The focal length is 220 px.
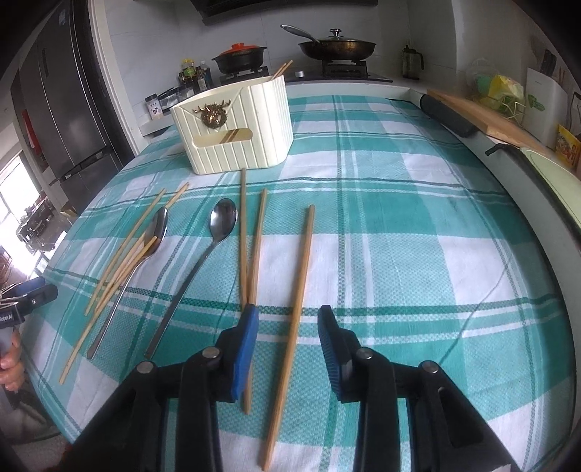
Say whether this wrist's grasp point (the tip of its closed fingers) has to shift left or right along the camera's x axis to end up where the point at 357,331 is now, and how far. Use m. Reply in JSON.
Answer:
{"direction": "right", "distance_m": 0.049}

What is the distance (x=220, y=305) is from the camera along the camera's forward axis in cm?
17.4

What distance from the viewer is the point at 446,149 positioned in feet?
0.986

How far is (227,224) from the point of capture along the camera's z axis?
0.732 ft

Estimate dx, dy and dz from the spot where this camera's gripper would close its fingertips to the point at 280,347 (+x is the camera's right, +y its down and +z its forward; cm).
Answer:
(-0.6, 3.1, 1.7)

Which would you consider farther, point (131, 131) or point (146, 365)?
point (131, 131)

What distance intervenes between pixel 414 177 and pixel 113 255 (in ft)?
1.404

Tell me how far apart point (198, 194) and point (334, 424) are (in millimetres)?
308

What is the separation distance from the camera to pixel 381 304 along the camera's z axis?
0.154 metres

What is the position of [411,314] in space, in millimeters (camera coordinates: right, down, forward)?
(93, 47, 144)

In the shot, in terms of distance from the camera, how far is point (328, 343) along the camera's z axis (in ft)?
0.273

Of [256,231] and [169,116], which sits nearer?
[256,231]

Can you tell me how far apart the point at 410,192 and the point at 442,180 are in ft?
0.230

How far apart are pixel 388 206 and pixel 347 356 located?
0.195m

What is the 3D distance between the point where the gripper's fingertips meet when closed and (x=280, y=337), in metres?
0.034

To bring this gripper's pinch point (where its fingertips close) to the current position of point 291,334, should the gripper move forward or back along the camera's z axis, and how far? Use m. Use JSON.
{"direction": "forward", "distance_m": 0.018}

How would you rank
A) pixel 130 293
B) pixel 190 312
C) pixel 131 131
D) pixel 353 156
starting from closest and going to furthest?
pixel 190 312, pixel 130 293, pixel 353 156, pixel 131 131

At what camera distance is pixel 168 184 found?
34.0 cm

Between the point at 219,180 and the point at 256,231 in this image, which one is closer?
the point at 256,231

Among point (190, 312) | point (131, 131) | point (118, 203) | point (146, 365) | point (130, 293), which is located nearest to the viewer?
point (146, 365)

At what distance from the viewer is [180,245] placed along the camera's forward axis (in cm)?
23.0

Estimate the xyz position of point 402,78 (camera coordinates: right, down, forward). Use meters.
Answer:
(0.523, -0.783, 0.681)

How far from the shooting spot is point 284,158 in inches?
12.49

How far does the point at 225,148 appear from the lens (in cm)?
29.2

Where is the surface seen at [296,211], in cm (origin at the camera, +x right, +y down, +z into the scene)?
(1.0, -4.3, 23.7)

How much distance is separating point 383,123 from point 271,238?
15.24 inches

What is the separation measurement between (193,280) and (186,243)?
56 mm
